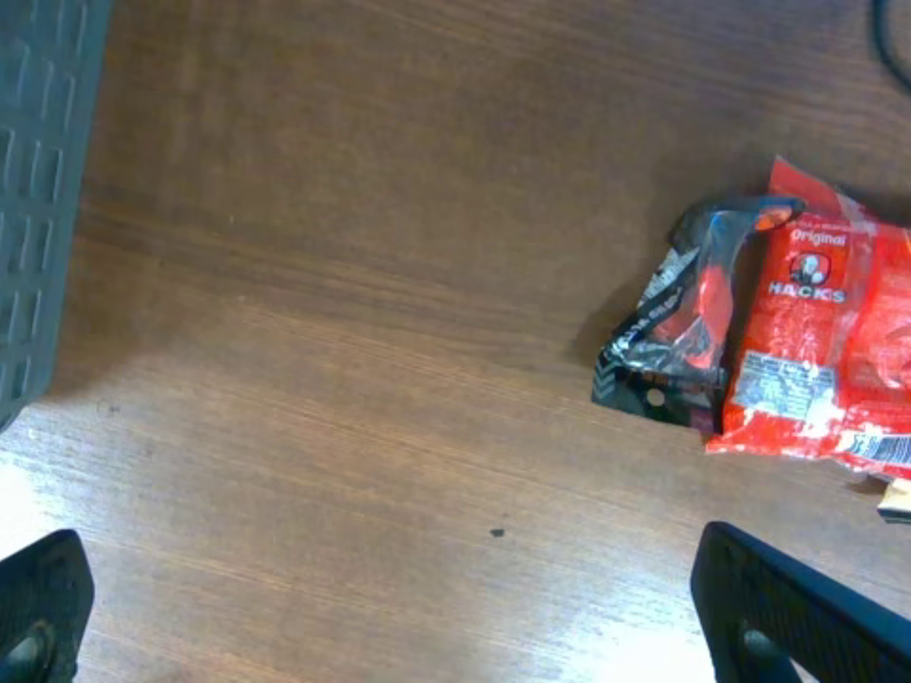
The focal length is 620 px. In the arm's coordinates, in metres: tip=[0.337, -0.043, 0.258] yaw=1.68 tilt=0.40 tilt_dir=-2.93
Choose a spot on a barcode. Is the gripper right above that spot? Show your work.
Barcode: pixel (898, 448)
Spot straight below the gripper: (414, 371)
Error right in the image ≈ 0.257 m
Error up in the image ≈ -0.033 m
Image right, in the arm's axes = (cos(yaw), sin(yaw)) = (cos(1.68), sin(1.68)) = (-0.109, 0.994)
Image up, in the arm's axes = (-sin(yaw), cos(yaw)) = (-0.994, -0.109)
Move = error right × image right + error up × image up = 0.257 × (-0.109, 0.994) + (-0.033) × (-0.994, -0.109) = (0.005, 0.259) m
New position = tip + move = (0.337, -0.043) + (0.005, 0.259) = (0.342, 0.216) m
Distance to move = √(0.005² + 0.259²) = 0.259 m
Lined up (within 0.02 m)? 0.259 ≥ 0.02, so no
